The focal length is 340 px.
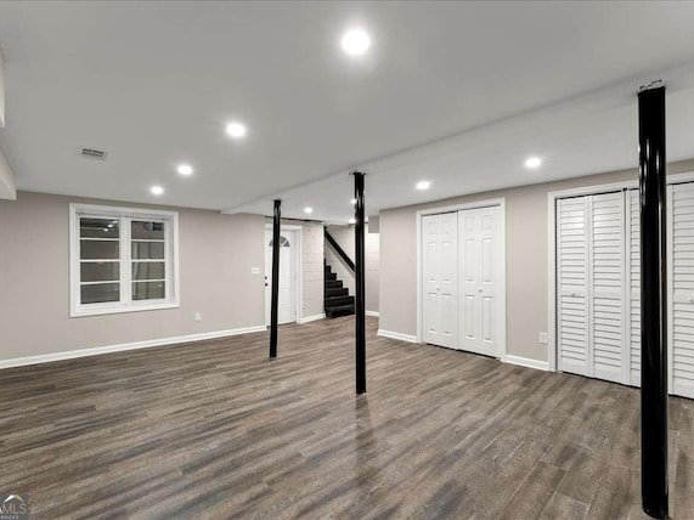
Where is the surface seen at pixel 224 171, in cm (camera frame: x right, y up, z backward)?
(-133, 95, -360)

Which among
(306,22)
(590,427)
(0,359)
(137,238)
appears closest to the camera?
(306,22)

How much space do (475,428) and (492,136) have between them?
7.48ft

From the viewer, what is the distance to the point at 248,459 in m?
2.29

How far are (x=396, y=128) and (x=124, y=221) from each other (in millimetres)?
4860

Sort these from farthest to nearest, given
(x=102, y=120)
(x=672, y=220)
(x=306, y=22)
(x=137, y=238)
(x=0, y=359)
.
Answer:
1. (x=137, y=238)
2. (x=0, y=359)
3. (x=672, y=220)
4. (x=102, y=120)
5. (x=306, y=22)

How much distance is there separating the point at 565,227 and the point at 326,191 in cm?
297

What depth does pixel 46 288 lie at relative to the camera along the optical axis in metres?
4.53

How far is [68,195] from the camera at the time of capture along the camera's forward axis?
15.3ft

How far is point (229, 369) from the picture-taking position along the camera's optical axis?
4200 millimetres

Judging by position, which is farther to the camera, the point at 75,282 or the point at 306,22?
the point at 75,282

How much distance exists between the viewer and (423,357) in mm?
4739

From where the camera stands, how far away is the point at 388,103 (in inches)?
82.2

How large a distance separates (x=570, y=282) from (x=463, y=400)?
2002mm

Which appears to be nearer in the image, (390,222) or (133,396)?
(133,396)

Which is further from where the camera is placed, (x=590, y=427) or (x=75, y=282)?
(x=75, y=282)

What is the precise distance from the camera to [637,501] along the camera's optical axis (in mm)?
1935

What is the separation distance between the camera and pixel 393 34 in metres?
1.45

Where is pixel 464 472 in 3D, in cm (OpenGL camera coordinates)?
(75, -136, -218)

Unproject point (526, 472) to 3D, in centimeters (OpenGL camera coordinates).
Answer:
(115, -136, -218)

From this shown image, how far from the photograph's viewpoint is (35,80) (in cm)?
174

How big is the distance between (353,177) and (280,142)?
117cm

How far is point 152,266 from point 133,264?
0.30 m
